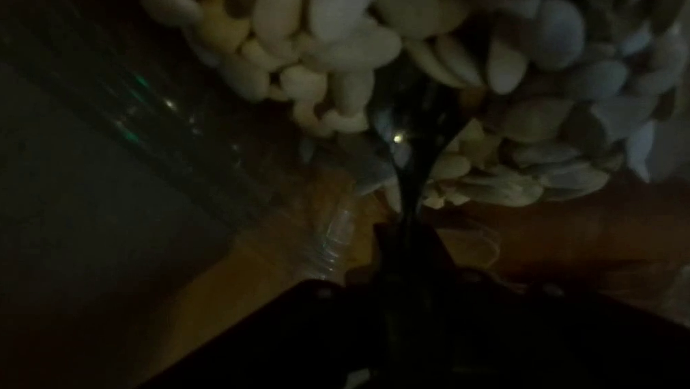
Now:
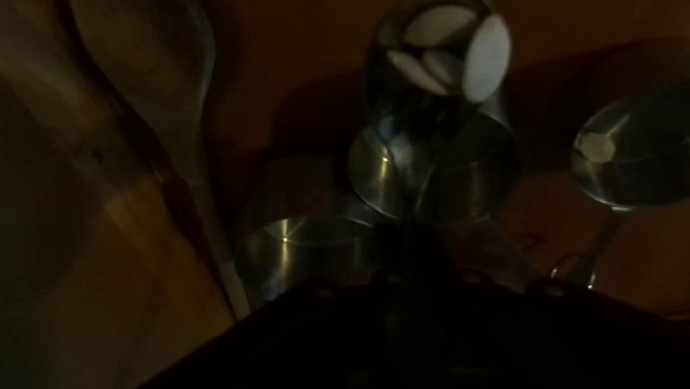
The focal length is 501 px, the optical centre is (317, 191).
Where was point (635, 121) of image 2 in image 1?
out of view
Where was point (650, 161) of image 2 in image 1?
out of view
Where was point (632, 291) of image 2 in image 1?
out of view
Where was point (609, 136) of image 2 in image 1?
out of view
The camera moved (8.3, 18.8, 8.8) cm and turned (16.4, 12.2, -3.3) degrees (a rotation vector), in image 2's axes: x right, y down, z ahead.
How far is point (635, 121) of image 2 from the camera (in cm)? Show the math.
Match in image 1: out of view, so can't triangulate
Estimated depth: about 20.3 cm
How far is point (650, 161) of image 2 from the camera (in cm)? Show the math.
Match in image 1: out of view, so can't triangulate
Estimated depth: about 20.9 cm
